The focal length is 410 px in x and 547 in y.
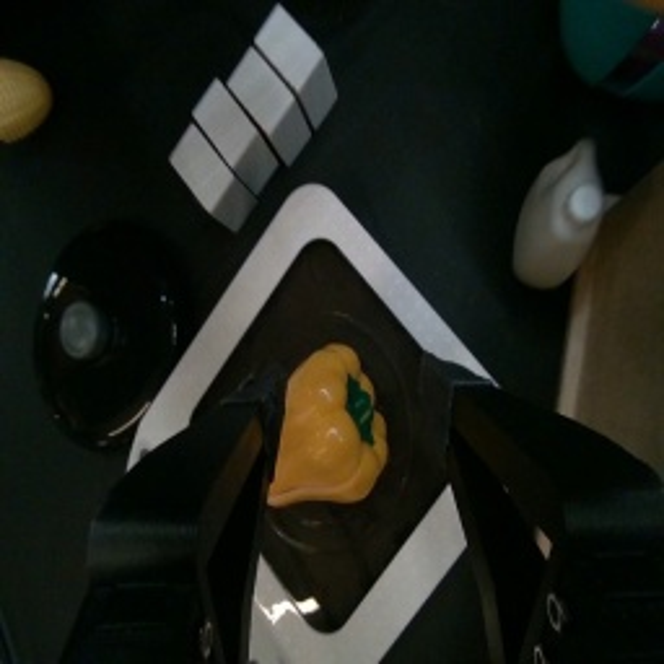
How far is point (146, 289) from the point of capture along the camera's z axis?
0.230 m

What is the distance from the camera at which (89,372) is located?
0.758 ft

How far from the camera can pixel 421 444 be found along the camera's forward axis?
204 millimetres

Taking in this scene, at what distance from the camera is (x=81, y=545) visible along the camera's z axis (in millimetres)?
239

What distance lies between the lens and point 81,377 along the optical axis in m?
0.231

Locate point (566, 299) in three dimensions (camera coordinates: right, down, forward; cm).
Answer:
(11.5, -1.1, 20.0)

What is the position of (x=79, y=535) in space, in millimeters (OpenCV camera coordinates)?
(-151, 91, 239)

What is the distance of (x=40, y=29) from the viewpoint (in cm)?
28.7

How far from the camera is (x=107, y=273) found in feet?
0.764

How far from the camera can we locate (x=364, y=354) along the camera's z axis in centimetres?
21.5

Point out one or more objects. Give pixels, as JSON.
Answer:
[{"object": "orange pepper", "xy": [333, 429]}]
